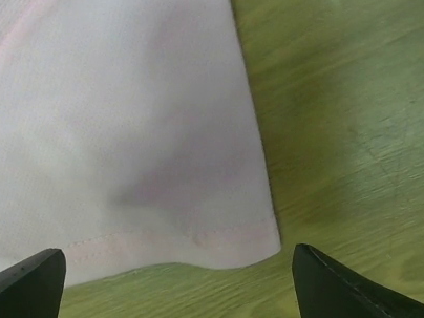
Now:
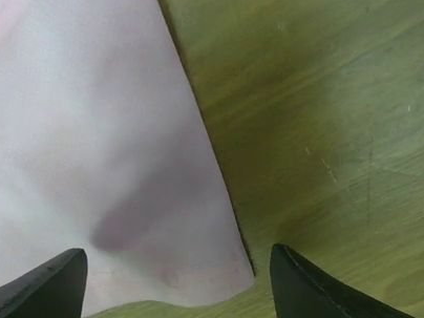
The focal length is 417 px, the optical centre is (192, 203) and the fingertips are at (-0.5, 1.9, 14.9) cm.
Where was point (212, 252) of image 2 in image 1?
[244, 216]
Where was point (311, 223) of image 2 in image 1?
[339, 194]
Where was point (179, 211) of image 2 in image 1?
[217, 173]
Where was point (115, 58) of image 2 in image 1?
[173, 17]
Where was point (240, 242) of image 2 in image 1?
[271, 209]
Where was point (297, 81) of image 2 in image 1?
[342, 55]
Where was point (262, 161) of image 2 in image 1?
[301, 130]
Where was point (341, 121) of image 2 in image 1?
[379, 97]
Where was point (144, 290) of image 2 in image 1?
[173, 250]
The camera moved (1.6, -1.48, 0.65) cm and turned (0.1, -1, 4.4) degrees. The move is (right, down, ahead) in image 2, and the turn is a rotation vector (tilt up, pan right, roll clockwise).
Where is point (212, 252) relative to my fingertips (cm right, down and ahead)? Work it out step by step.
Match in image 1: (244, 216)
Lens distortion: small
Corrected for the turn = (244, 216) rotated by (-0.1, 1, -4.4) degrees = (252, 212)
Parallax in x = 252 - 212 = 40 px
Pixels from centre = 252 - 192 = 60 px
Depth = (focal length * move right - pixels from centre * move ahead) / parallax = (417 * 1.6 - 60 * 0.65) / 40 = (667.2 - 39) / 40 = 628.2 / 40 = 15.7 cm
Right of the camera = (x - centre x) * depth / focal length = (212 - 192) * 15.7 / 417 = 0.8 cm
Down from the camera = (y - centre y) * depth / focal length = (252 - 203) * 15.7 / 417 = 1.8 cm
Offset = (right, down, depth) - fingertips = (0.8, 1.8, 15.7) - (-0.5, 1.9, 14.9) = (1.3, -0.1, 0.8) cm
If I closed now, would that point be between the fingertips? maybe
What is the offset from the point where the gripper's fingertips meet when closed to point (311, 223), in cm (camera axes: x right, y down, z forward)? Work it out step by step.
Match in image 1: (339, 194)
Lens distortion: small
Corrected for the turn = (339, 194) rotated by (-0.1, 1, -4.4) degrees = (346, 183)
Parallax in y = 183 - 223 = -40 px
Pixels from centre = 183 - 203 = -20 px
Depth = (focal length * move down - pixels from centre * move ahead) / parallax = (417 * (-1.48) - (-20) * 0.65) / (-40) = (-617.16 - (-13)) / (-40) = -604.16 / (-40) = 15.1 cm
Right of the camera = (x - centre x) * depth / focal length = (311 - 192) * 15.1 / 417 = 4.3 cm
Down from the camera = (y - centre y) * depth / focal length = (223 - 203) * 15.1 / 417 = 0.7 cm
Offset = (right, down, depth) - fingertips = (4.3, 0.7, 15.1) - (-0.5, 1.9, 14.9) = (4.8, -1.2, 0.2) cm
If I closed now, would that point be between the fingertips? maybe
